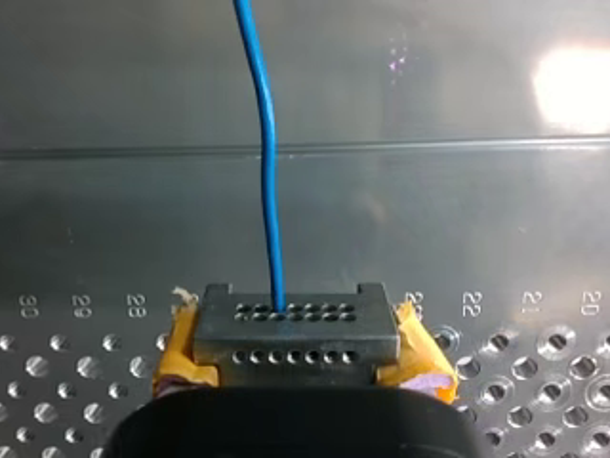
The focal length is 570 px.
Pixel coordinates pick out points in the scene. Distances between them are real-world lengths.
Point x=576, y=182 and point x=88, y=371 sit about 18.5 cm from each other.
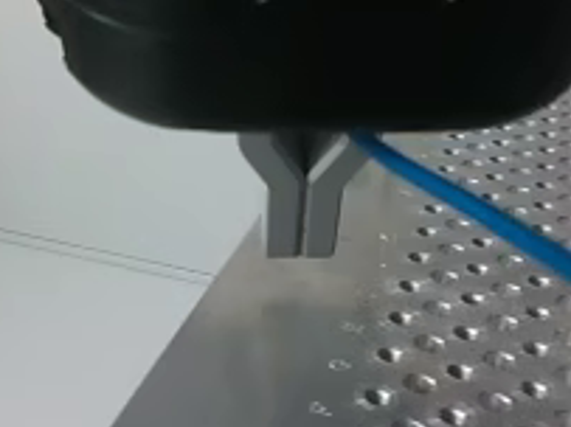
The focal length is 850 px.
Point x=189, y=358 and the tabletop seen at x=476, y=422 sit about 8.0 cm from each other.
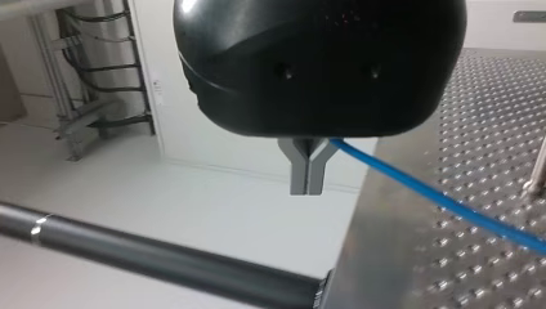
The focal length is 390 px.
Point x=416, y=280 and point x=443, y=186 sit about 11.5 cm from each other.
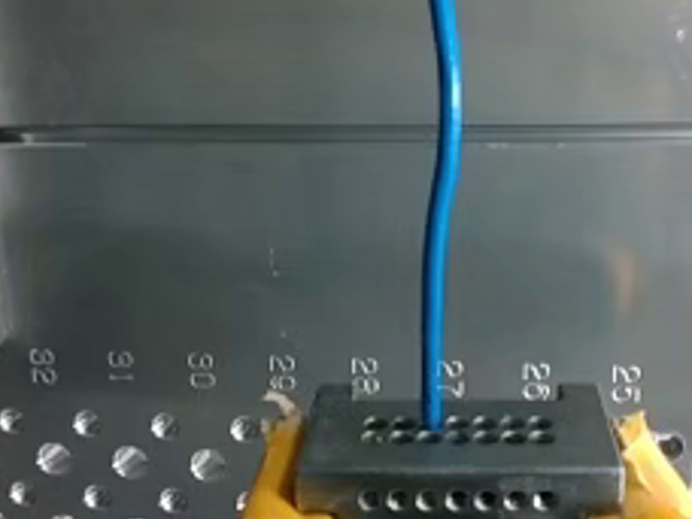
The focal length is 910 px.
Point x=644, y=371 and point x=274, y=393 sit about 8.6 cm from each other.
